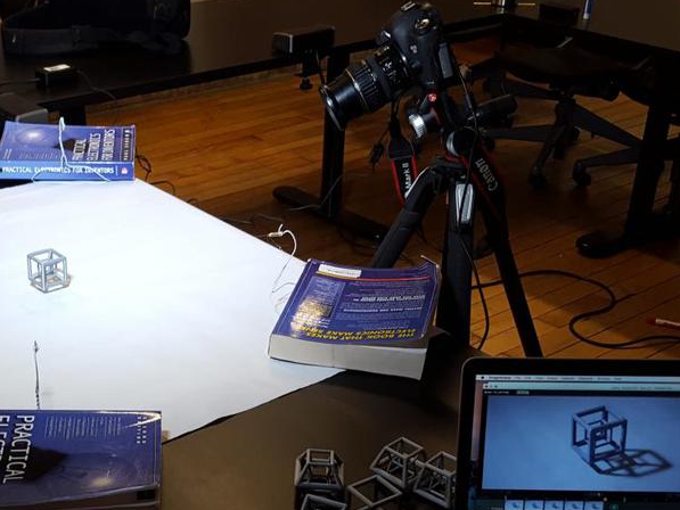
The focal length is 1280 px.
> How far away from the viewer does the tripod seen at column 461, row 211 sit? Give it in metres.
1.798 m.
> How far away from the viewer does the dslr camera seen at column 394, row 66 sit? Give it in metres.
1.852 m.
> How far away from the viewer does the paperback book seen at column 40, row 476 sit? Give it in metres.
1.281 m.
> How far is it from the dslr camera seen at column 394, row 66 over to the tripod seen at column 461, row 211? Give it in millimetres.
240 mm.
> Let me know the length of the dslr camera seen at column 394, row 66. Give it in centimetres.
20.2 cm.
